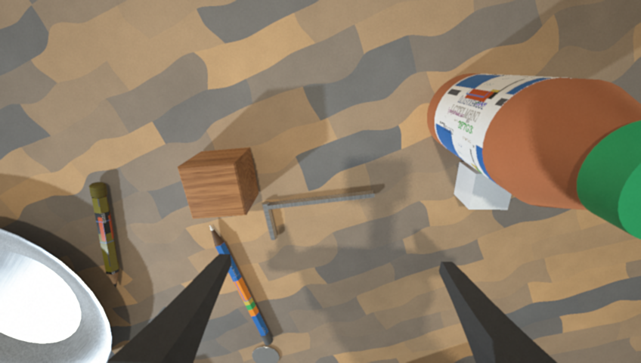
Of the bottle at [547, 140] and the block at [219, 183], the camera is closer to the bottle.
The camera's distance to the plate at [47, 309] comes out to 255 millimetres.
The pencil at [243, 290] is at a depth of 234 millimetres.
Ranking the hex key at [306, 202] and the coin at [265, 355] by depth, the farther comes out as the coin.
